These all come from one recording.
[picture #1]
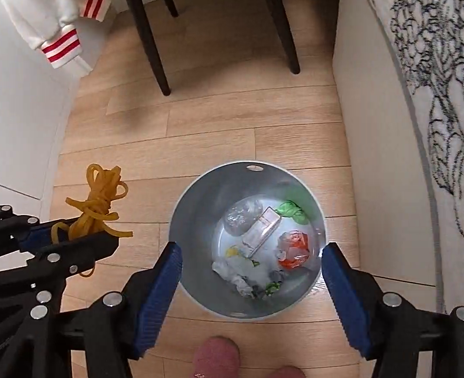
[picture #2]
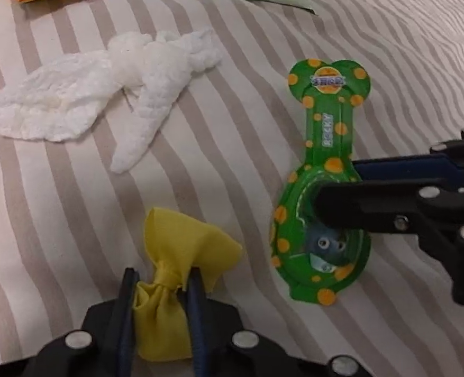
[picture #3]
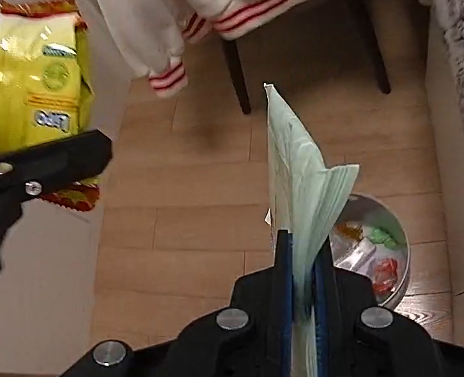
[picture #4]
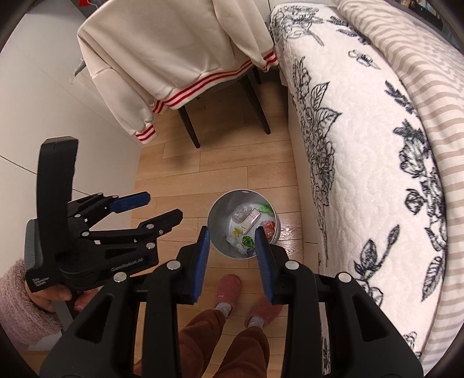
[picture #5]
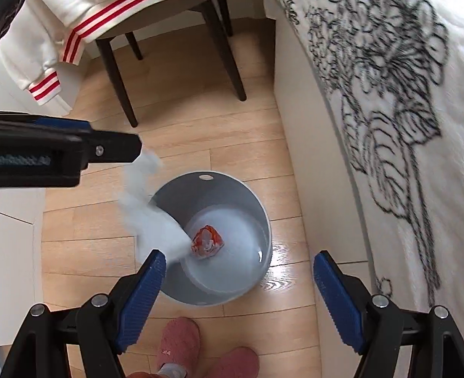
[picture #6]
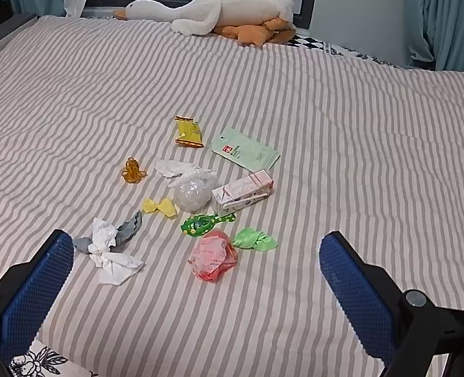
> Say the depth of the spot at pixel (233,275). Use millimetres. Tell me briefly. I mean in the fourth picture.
Estimated at 749mm.
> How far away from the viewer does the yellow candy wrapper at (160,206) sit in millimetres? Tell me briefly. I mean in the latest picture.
587mm or so.
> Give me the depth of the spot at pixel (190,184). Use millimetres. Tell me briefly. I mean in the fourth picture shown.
Its depth is about 951mm.
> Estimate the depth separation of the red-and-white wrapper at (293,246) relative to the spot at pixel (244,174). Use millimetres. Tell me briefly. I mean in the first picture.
107mm, approximately.
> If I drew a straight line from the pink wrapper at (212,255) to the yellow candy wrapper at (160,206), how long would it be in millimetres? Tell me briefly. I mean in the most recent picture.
Roughly 177mm.
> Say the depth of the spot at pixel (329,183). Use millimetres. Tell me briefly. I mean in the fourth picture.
233mm from the camera.
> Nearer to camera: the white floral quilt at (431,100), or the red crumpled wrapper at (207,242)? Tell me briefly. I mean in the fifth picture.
The white floral quilt is nearer the lens.
